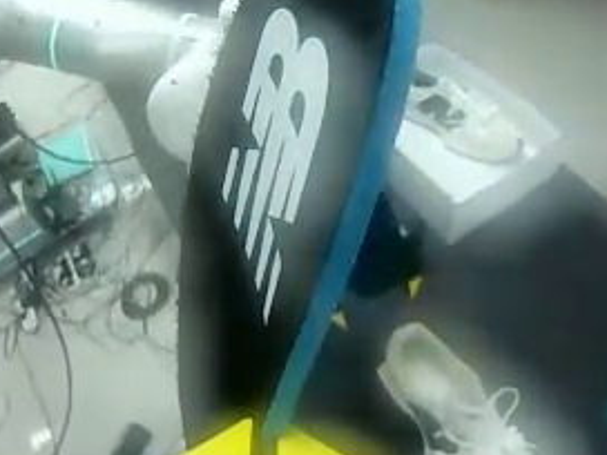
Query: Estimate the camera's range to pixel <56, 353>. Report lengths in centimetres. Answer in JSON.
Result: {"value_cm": 162.1}
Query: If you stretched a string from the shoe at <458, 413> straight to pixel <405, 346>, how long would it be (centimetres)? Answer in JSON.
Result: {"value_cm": 11.2}
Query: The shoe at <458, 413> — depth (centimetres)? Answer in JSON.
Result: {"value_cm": 50.9}
